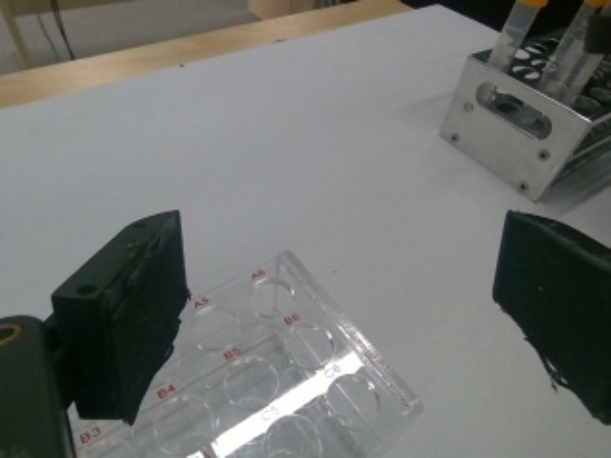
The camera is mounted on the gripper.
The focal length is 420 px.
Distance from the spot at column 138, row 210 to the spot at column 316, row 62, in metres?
0.267 metres

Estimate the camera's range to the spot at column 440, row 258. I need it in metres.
0.273 metres

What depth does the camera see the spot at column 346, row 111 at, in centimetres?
38.5 centimetres

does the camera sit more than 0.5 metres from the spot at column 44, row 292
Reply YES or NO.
NO

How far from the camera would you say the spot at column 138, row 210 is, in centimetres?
27.9 centimetres

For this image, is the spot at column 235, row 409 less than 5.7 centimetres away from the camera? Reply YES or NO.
NO

